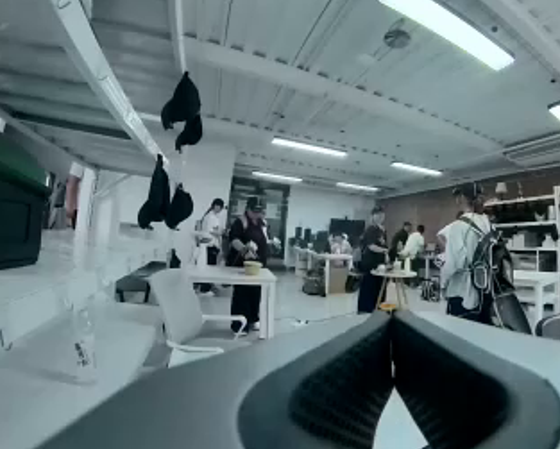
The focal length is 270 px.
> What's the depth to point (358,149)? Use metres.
4.76
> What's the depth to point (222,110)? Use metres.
4.24
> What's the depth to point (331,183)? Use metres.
5.38
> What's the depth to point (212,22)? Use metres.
2.22
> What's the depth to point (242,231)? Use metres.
3.18
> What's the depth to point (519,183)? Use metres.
3.37
